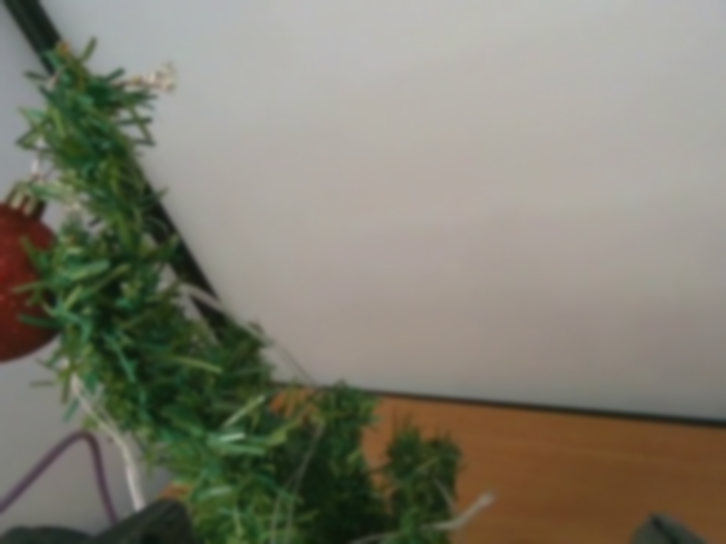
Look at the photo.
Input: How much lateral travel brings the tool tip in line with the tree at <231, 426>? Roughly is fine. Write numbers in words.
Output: Six centimetres to the left.
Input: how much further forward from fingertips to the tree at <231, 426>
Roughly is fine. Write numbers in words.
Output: Nine centimetres.
